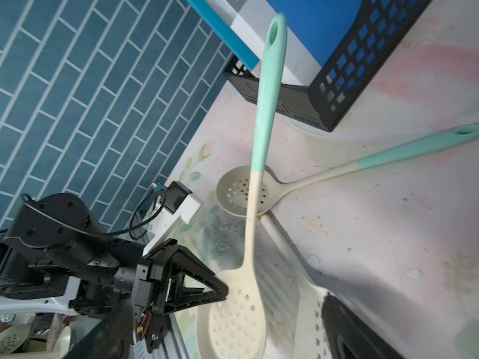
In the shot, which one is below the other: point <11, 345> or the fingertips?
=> Point <11, 345>
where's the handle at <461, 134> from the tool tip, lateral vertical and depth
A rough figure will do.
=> Right 25 cm / up 4 cm / forward 16 cm
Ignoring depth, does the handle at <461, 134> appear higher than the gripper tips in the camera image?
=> Yes
